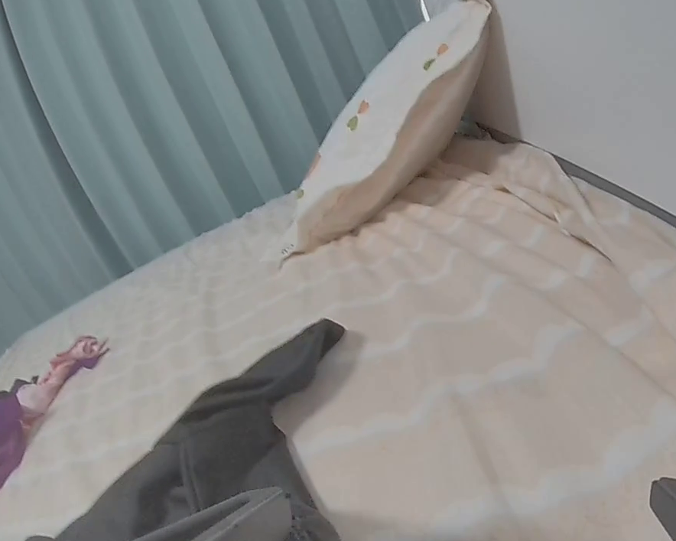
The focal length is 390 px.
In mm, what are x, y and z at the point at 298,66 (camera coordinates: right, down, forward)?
(-170, -728, 1391)

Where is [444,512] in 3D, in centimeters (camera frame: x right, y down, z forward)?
(4.0, 10.2, 14.5)

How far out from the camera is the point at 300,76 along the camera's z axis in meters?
1.406

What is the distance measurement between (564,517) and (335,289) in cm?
30.3

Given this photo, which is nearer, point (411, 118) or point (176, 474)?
point (176, 474)

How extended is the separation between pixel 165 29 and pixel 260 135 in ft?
1.789

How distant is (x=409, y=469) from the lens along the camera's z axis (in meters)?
0.175

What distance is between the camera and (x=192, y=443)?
0.219m

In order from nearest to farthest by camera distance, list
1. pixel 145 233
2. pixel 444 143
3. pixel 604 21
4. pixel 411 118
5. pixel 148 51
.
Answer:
pixel 604 21 → pixel 411 118 → pixel 444 143 → pixel 148 51 → pixel 145 233

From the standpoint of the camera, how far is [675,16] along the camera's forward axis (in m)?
0.126

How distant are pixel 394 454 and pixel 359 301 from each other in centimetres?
17.8

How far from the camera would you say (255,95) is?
1441 millimetres

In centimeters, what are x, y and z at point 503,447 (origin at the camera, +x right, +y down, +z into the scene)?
(7.2, 8.1, 15.8)

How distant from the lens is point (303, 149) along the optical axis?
1.513 m

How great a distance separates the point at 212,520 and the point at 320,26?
61.00 inches

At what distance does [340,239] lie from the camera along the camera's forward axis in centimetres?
52.5

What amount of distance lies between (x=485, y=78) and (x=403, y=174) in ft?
0.694

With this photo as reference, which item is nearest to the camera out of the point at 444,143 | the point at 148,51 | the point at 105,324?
the point at 444,143

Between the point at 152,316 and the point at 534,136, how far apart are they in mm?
642

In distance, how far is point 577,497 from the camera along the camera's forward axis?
0.118 metres

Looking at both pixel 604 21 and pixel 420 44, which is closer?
pixel 604 21

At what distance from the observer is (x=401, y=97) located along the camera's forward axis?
1.525ft

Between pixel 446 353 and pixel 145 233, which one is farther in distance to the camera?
pixel 145 233
